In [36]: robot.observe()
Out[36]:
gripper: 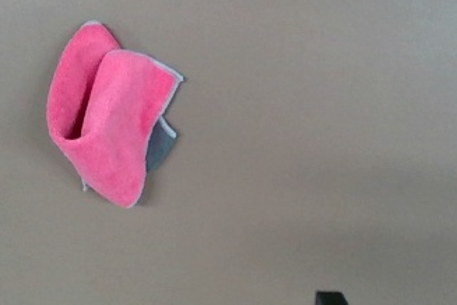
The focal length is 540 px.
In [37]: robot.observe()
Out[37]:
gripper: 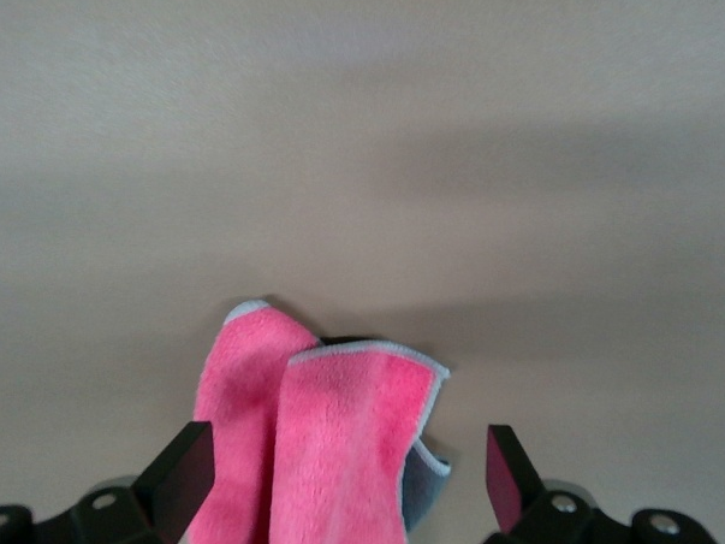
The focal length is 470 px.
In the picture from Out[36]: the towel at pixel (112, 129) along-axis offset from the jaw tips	35.6 cm
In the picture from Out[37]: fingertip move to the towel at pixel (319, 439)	1.9 cm left, 2.5 cm down, 4.6 cm forward
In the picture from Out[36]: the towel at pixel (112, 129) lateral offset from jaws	6.6 cm left
